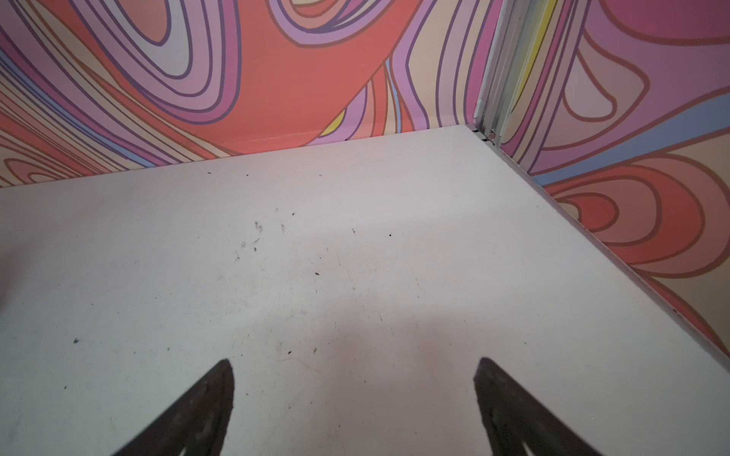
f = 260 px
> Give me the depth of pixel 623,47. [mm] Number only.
237
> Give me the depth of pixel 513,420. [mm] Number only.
72
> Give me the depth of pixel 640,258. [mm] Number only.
247
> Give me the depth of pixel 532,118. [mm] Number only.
353
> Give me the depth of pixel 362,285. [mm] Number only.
210
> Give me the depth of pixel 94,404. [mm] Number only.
164
